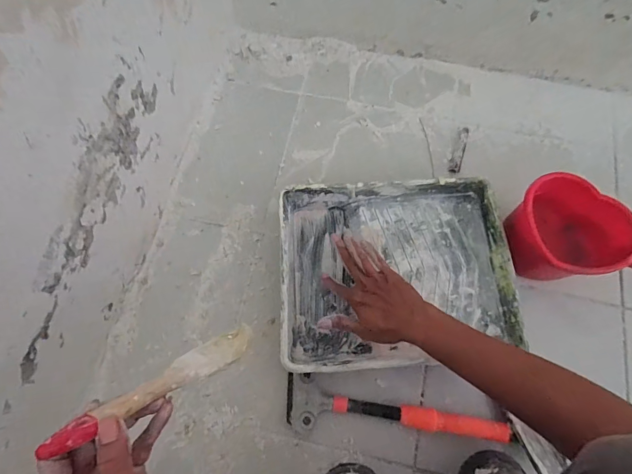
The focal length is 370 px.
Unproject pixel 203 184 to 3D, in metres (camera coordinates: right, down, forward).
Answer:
(-0.202, -0.094, 0.670)

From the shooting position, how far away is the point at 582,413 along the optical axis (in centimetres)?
34.3

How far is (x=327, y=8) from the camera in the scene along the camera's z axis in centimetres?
72.2

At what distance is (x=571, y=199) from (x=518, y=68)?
335mm

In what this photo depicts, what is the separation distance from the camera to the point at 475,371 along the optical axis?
40.8 cm

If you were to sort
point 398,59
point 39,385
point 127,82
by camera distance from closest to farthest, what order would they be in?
1. point 39,385
2. point 127,82
3. point 398,59

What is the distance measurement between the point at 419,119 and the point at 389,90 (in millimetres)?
86

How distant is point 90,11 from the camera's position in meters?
0.419

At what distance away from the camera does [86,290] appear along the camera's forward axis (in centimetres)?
50.4

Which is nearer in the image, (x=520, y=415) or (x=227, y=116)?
(x=520, y=415)

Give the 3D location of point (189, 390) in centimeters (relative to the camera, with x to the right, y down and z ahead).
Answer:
(-18.9, 22.9, 55.6)

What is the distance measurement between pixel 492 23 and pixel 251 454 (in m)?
0.820

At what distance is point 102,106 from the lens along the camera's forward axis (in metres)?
0.471

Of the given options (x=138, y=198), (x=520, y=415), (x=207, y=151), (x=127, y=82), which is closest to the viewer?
(x=520, y=415)

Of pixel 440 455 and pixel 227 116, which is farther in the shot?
pixel 227 116

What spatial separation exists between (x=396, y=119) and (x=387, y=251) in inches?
11.16

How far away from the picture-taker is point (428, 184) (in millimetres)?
596

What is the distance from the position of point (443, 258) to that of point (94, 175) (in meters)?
0.512

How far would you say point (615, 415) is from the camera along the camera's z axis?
33.4 cm

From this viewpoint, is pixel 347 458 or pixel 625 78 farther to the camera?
pixel 625 78

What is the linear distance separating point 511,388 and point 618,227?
0.317 meters

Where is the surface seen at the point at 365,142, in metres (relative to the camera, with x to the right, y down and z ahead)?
(0.092, -0.178, 0.700)

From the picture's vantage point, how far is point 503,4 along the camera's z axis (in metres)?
0.644
